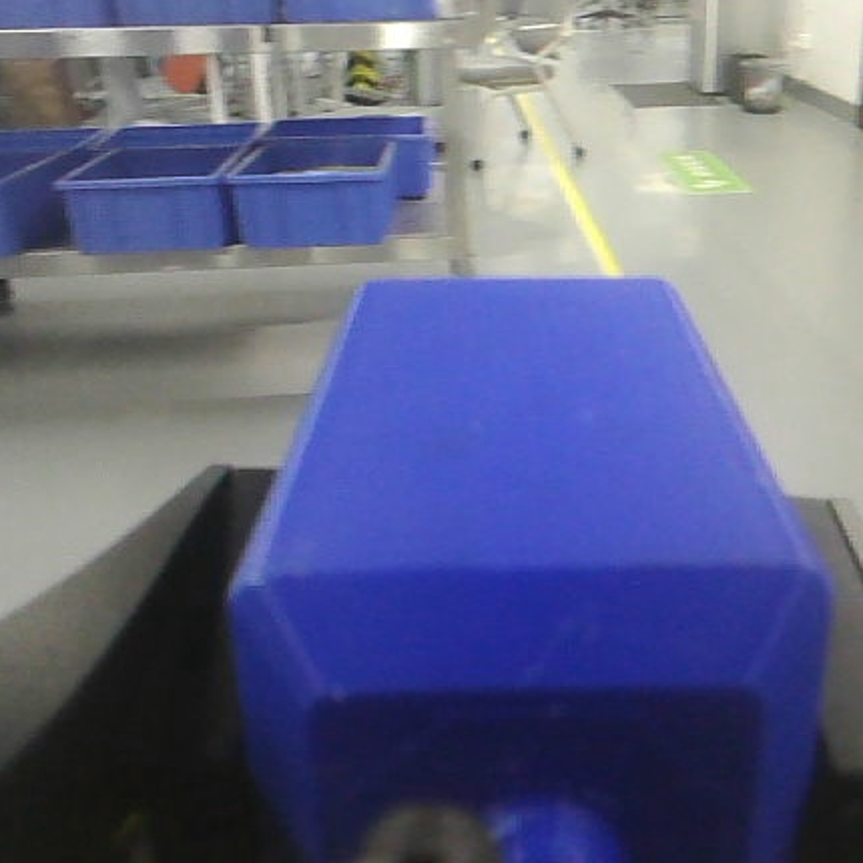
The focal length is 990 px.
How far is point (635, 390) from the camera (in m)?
0.10
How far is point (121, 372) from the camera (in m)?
2.54
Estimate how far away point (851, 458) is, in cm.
213.0
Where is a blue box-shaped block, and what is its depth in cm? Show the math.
Position in the image: (530, 577)
Edge pixels: (239, 571), (825, 571)
Apparent size = 825 − 239 = 586 px
Real size ≈ 4.3 cm
Distance = focal length × real size ÷ apparent size = 990 × 4.3 ÷ 586 = 7.3 cm
